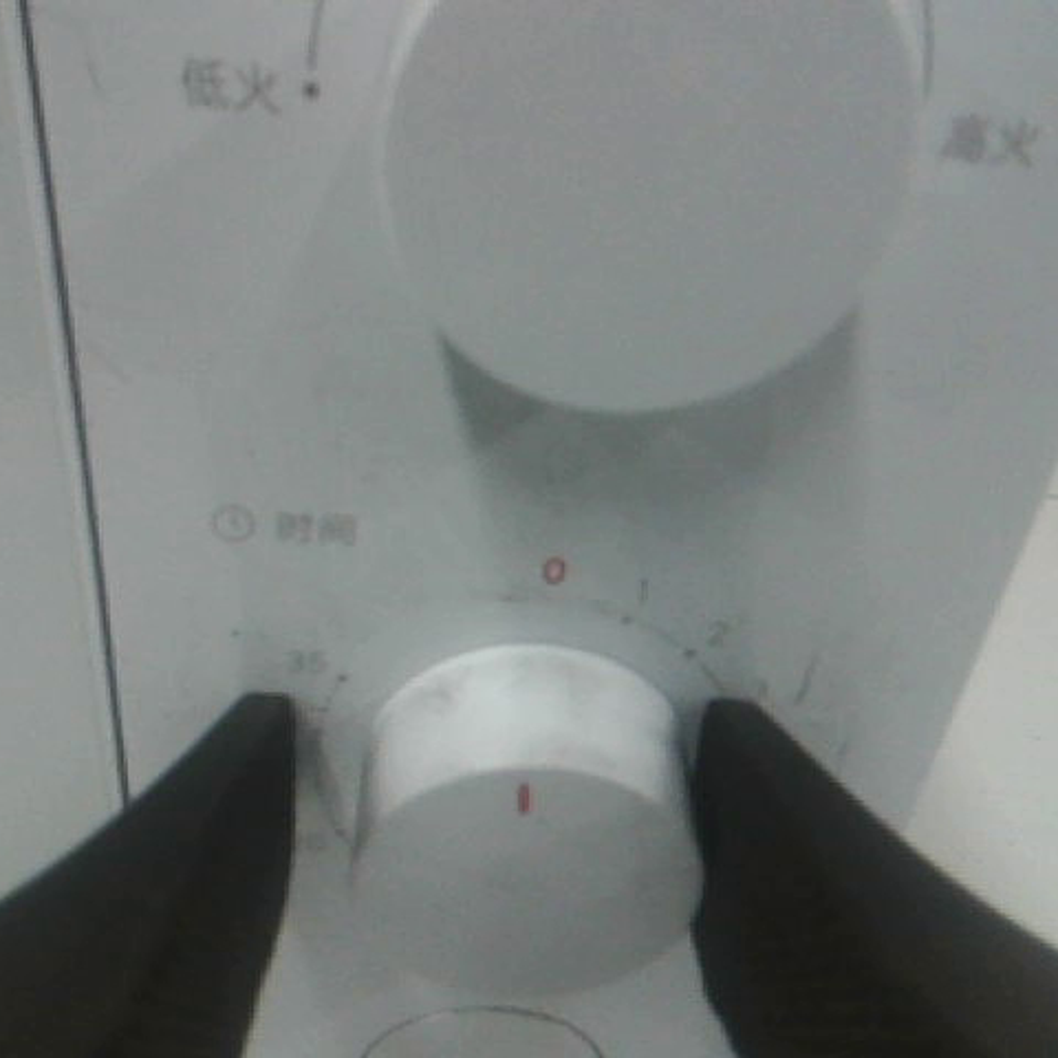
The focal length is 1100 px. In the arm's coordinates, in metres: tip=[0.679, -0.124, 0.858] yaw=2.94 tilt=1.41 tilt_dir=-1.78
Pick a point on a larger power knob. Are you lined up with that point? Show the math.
Larger power knob: pixel (649, 179)
Going straight down, the gripper lands at: (496, 774)
Gap right in the image ~ 0.004 m
Gap up in the image ~ -0.014 m (measured parallel to the ground, though from here the point appears above the landing spot)
Image right, in the arm's axes = (cos(yaw), sin(yaw)) = (cos(2.94), sin(2.94)) = (-0.980, 0.200)
Image up, in the arm's axes = (-sin(yaw), cos(yaw)) = (-0.200, -0.980)
Move = gap right * image right + gap up * image up = 0.004 * (-0.980, 0.200) + (-0.014) * (-0.200, -0.980) = (-0.001, 0.015) m
Target = tip + move = (0.679, -0.124) + (-0.001, 0.015) = (0.678, -0.109) m
Length of the move = sqrt((-0.001)**2 + 0.015**2) = 0.015 m
Lined up (within 0.02 m)? 0.015 < 0.02, so yes
